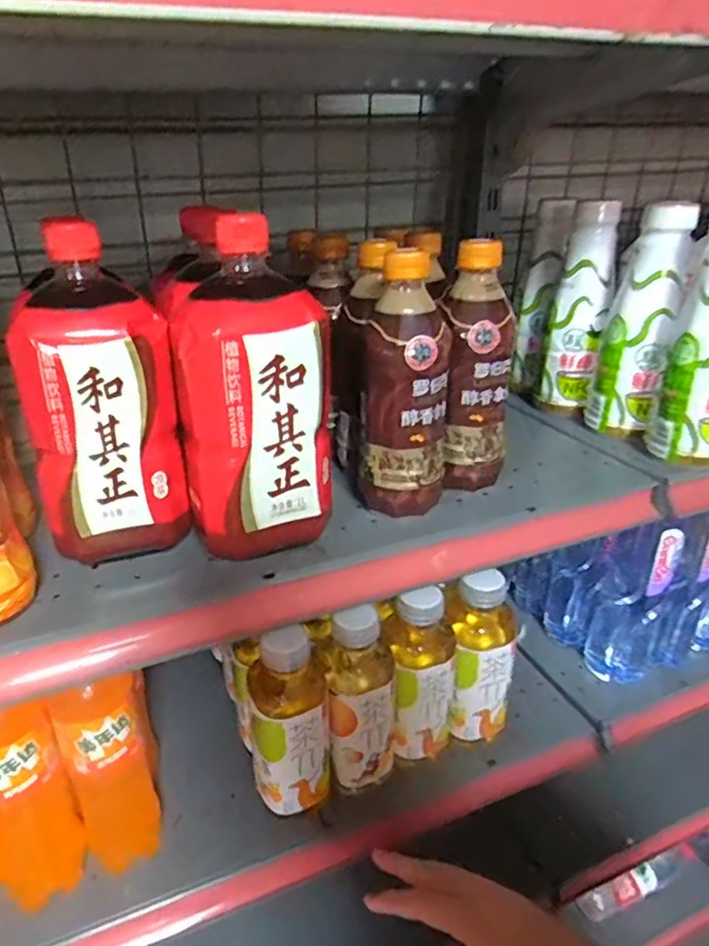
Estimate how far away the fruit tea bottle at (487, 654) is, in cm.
59.2
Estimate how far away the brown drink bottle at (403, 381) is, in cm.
44.8
